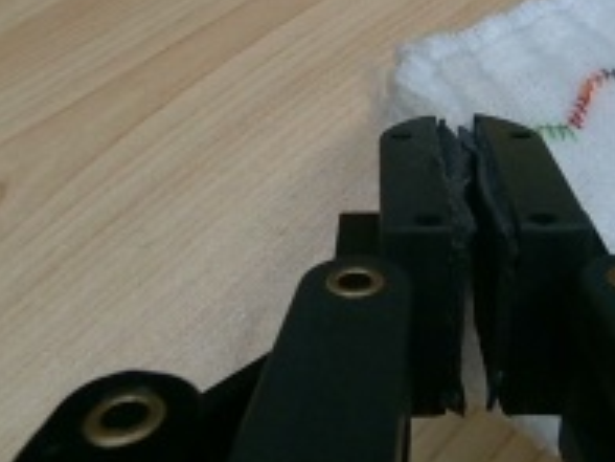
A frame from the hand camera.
1. Which is closer to the camera if you compare the spot at pixel x=578, y=378 and the spot at pixel x=189, y=234? Answer in a sentence.
Of the spot at pixel x=578, y=378 and the spot at pixel x=189, y=234, the camera is closer to the spot at pixel x=578, y=378.
2. How much distance lies between the spot at pixel x=578, y=378 and the spot at pixel x=117, y=83, point to point, in cm? Answer in a sentence.
As the crow flies, the spot at pixel x=578, y=378 to the spot at pixel x=117, y=83 is 13.0 centimetres.
3. Depth of the spot at pixel x=117, y=83 from the viewer, in cm? Answer in a sentence.
The scene depth at the spot at pixel x=117, y=83 is 17.1 centimetres.
4. Are the camera and the spot at pixel x=472, y=290 less than 7.1 centimetres apart?
no
5. Distance from camera: which is greater, the spot at pixel x=123, y=391 or the spot at pixel x=481, y=174? Answer in a sentence.
As for the spot at pixel x=123, y=391 and the spot at pixel x=481, y=174, the farther away is the spot at pixel x=481, y=174.
6. Check: the spot at pixel x=315, y=183 nearer than 20 centimetres to camera?
yes
